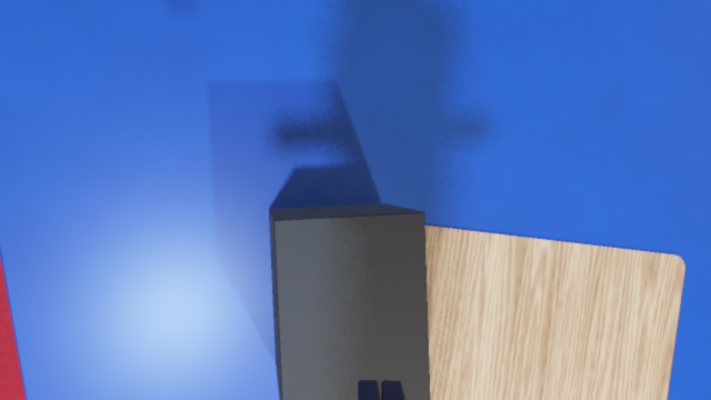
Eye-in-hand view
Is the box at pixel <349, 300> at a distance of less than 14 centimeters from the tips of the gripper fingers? Yes.
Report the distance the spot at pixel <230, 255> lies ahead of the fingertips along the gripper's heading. About 18.0 centimeters.
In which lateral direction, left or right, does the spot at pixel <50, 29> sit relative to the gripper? I'm going with left.
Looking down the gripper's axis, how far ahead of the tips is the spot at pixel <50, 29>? About 16.0 centimeters, forward only.
